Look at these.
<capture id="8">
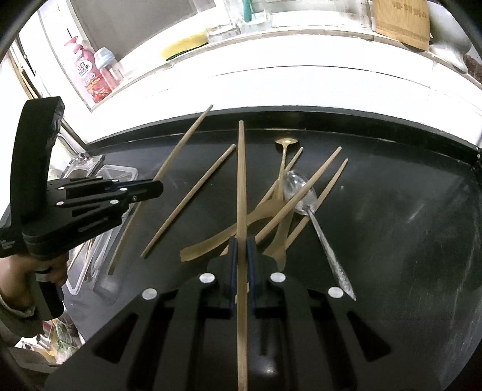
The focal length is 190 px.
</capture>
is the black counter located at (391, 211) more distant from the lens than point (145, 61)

No

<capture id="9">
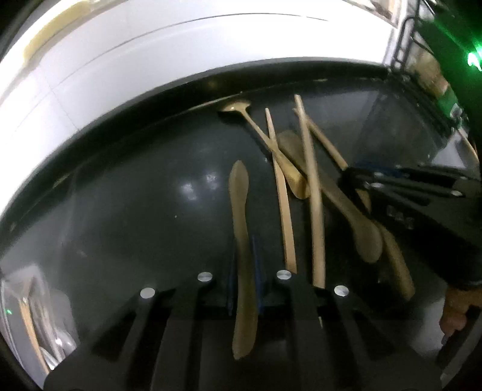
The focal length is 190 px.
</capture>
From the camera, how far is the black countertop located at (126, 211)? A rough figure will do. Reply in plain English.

The range from the camera to the black countertop located at (126, 211) is 0.15 meters.

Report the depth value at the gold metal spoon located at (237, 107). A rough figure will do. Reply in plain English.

The z-distance from the camera to the gold metal spoon located at (237, 107) is 0.20 meters.

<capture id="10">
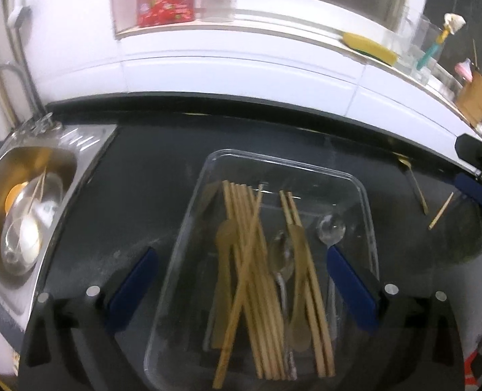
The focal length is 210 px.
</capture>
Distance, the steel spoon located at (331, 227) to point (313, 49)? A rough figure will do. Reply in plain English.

Point (313, 49) lies at a distance from the steel spoon located at (331, 227) of about 0.27 meters.

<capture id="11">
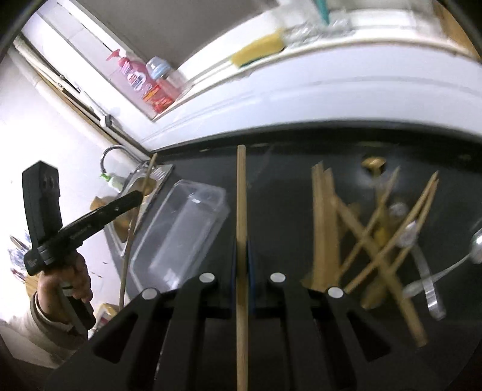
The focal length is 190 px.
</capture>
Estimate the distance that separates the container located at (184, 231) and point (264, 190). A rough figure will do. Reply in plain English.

Measured point to point, the container located at (184, 231) and point (264, 190) are 0.21 meters apart.

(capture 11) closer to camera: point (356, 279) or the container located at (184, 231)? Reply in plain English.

Of point (356, 279) and the container located at (184, 231), the lower depth value goes to point (356, 279).

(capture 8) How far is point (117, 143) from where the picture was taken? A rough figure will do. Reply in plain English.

The distance from the camera to point (117, 143) is 0.53 meters.

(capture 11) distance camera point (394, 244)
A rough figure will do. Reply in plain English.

Looking through the camera, point (394, 244) is about 0.16 meters away.

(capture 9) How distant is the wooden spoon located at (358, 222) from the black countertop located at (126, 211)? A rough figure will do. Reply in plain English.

The straight-line distance between the black countertop located at (126, 211) and the wooden spoon located at (358, 222) is 0.20 meters.

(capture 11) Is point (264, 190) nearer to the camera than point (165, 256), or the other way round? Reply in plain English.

Checking point (165, 256) against point (264, 190), the one with less depth is point (264, 190).

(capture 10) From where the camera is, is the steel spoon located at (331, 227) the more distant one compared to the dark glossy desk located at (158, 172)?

No

